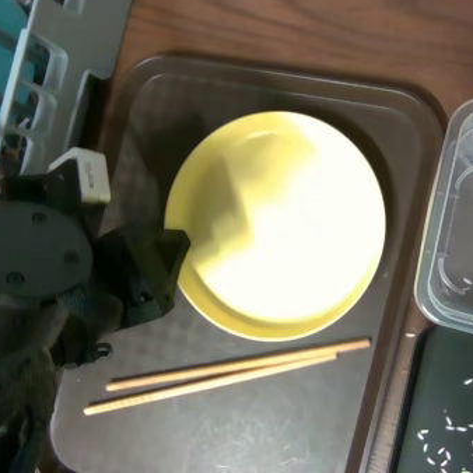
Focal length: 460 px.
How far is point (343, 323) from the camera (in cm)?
36.6
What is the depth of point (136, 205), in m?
0.427
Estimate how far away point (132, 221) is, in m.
0.426
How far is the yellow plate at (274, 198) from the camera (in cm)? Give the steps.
Actual size ≈ 19.2 cm
Edges: (251, 115), (302, 334)
Size in pixels = √((302 - 251)² + (334 - 115)²) = 225 px
Depth = focal length × actual size / size in pixels = 460 × 19.2 / 225 = 39.3 cm
